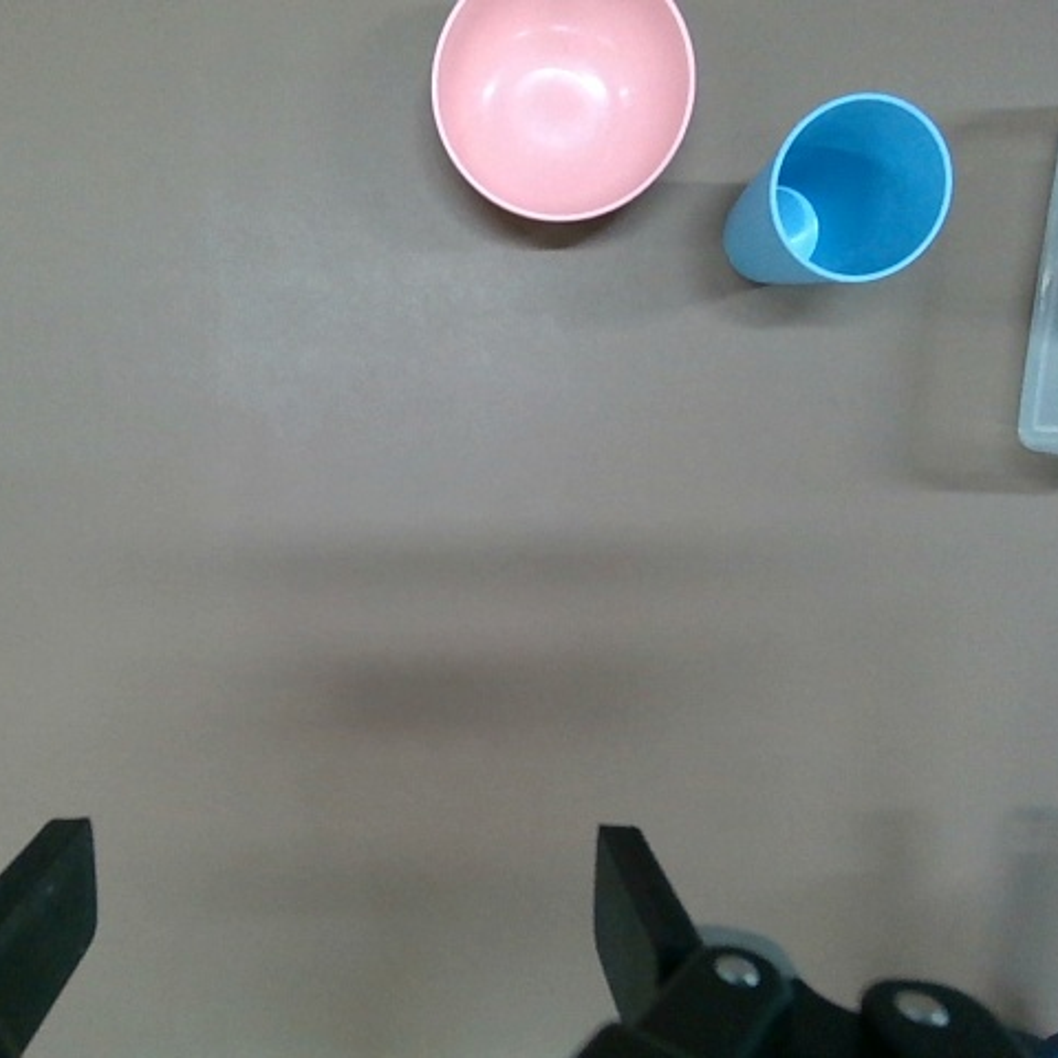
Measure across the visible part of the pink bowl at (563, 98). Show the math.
Actual size ≈ 13.3 cm
Edges: (435, 110), (691, 110)
Size in pixels = 691 - 435 = 256 px
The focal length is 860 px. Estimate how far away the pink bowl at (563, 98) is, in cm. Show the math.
Distance from the camera = focal length · actual size / size in pixels = 860 · 13.3 / 256 = 44.7 cm
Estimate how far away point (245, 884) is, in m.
0.564
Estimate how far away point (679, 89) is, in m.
0.441
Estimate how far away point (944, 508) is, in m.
0.515
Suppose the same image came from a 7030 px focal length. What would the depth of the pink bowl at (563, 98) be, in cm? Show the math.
Distance from the camera = focal length · actual size / size in pixels = 7030 · 13.3 / 256 = 365.2 cm
